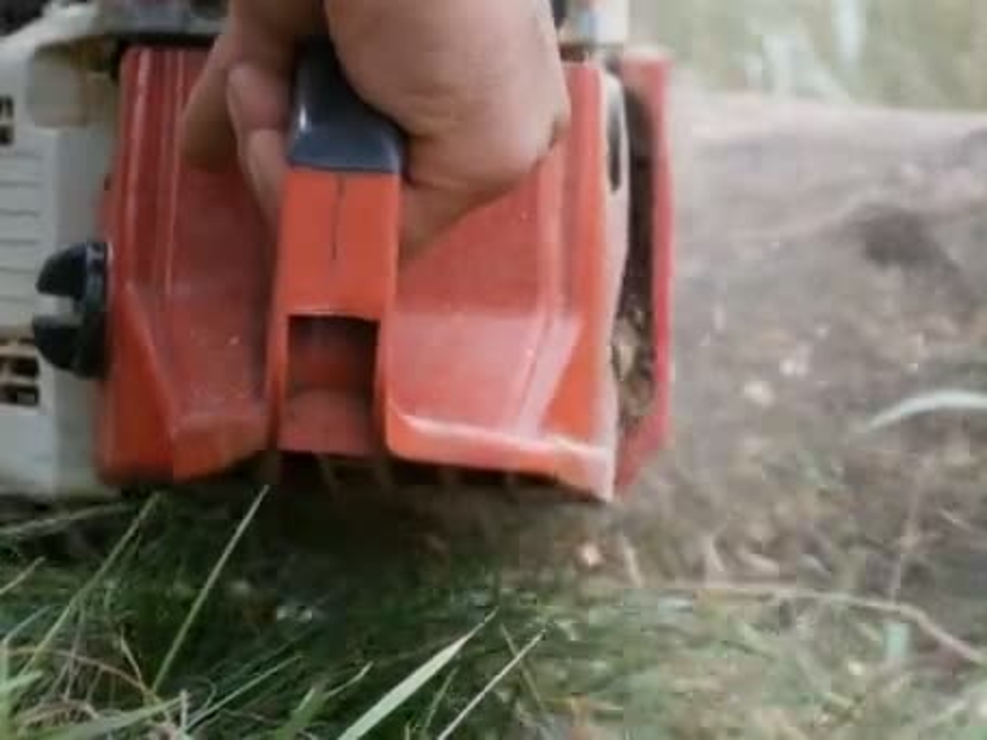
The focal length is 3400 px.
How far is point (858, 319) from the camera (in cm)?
139.8
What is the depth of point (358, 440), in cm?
100.2
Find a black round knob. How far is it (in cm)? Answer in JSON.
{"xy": [87, 312], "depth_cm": 106.8}
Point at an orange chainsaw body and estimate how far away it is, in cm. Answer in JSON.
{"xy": [379, 314], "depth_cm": 97.5}
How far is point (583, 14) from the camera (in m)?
1.14
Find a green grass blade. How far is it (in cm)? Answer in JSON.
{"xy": [206, 591], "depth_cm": 105.4}
